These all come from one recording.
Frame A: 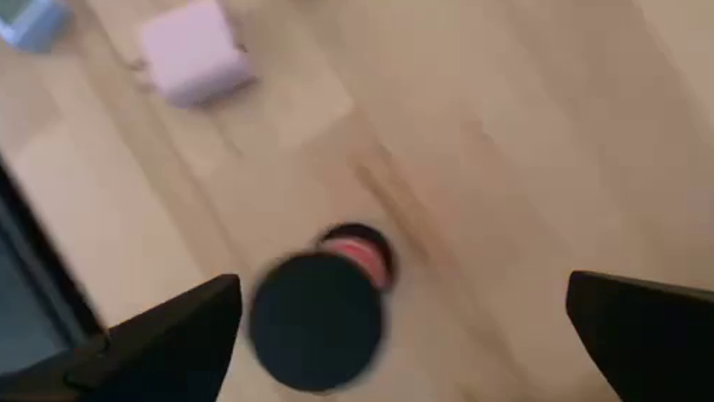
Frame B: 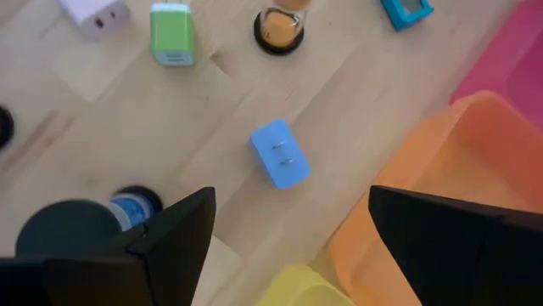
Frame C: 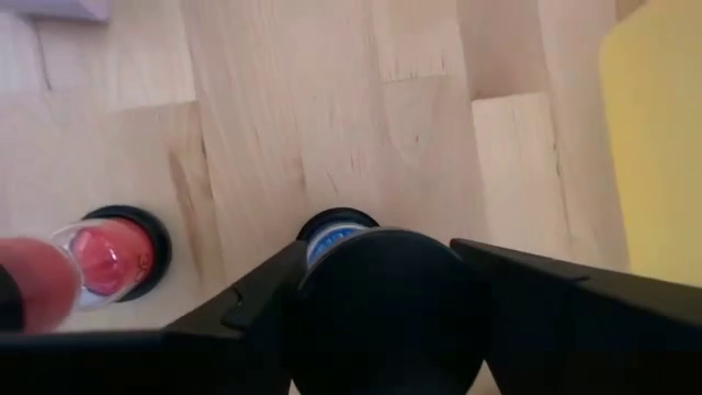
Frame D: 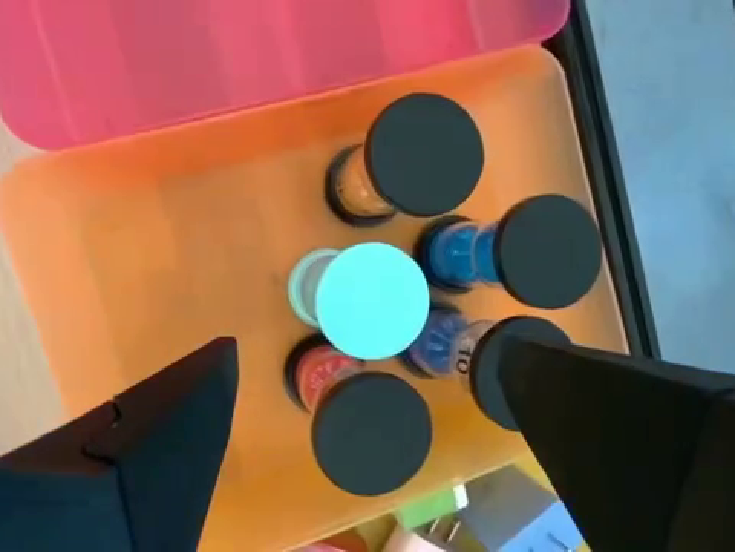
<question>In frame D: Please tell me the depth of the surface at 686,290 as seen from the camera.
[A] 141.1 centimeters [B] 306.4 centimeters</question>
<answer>A</answer>
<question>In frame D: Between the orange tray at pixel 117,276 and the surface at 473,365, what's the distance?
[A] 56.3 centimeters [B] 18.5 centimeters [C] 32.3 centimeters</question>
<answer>B</answer>
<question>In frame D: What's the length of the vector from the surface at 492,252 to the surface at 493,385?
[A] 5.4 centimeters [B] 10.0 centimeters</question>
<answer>A</answer>
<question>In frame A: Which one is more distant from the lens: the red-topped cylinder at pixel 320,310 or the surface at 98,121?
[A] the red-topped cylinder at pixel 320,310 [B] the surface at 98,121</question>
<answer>B</answer>
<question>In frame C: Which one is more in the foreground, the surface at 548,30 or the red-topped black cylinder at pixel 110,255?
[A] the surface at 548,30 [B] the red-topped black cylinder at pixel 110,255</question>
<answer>B</answer>
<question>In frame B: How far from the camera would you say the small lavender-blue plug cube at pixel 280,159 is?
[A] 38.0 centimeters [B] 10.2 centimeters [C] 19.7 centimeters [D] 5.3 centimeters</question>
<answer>C</answer>
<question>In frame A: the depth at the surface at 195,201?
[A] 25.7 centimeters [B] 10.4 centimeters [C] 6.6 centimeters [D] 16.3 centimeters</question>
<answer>A</answer>
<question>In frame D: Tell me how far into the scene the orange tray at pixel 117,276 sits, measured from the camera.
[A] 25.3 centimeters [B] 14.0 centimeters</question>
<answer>A</answer>
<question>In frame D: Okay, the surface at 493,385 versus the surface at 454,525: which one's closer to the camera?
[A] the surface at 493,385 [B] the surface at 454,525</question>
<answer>A</answer>
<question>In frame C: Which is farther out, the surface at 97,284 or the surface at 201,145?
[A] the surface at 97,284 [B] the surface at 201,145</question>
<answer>B</answer>
